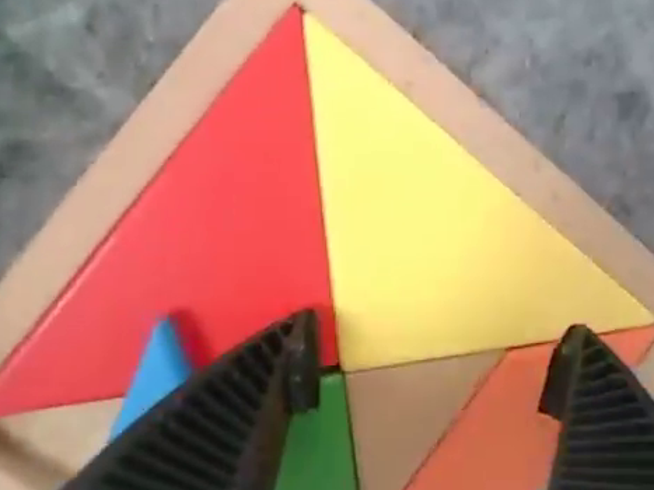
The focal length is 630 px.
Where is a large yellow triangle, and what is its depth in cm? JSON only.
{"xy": [430, 233], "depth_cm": 12.7}
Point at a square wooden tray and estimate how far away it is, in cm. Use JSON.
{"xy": [191, 81], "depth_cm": 12.1}
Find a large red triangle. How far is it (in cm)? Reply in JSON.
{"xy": [207, 233], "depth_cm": 12.2}
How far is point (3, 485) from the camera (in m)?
0.12
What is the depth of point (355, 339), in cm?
12.7
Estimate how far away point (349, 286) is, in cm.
12.6
